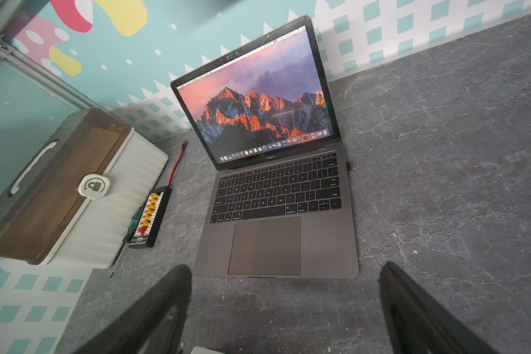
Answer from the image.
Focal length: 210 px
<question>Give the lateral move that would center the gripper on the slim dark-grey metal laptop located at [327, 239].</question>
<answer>Right 64 mm</answer>
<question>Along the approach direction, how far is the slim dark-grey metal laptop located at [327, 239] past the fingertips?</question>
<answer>175 mm</answer>
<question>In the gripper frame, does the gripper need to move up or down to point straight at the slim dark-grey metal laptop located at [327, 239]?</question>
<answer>Down</answer>
